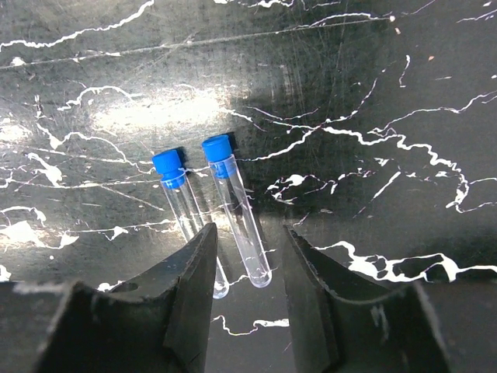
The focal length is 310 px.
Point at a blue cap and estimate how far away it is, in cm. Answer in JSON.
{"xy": [168, 165], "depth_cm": 14.5}
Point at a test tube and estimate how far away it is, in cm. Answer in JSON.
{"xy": [216, 147], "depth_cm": 14.0}
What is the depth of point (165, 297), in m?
0.062
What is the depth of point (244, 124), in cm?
14.6
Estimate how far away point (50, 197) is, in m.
0.170
